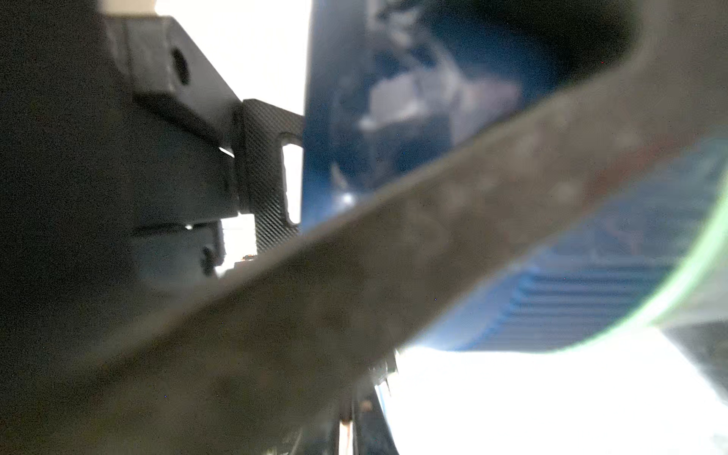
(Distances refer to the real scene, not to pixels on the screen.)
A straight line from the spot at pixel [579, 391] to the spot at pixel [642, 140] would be 12.7 cm long.
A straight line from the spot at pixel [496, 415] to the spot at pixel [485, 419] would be 1.0 cm long.
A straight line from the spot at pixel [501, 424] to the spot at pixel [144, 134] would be 18.9 cm long.
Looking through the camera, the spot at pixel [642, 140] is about 2.4 cm away.
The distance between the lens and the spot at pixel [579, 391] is 10.5 cm.
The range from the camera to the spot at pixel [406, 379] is 23.2 cm.
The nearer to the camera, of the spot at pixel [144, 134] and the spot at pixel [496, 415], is the spot at pixel [144, 134].
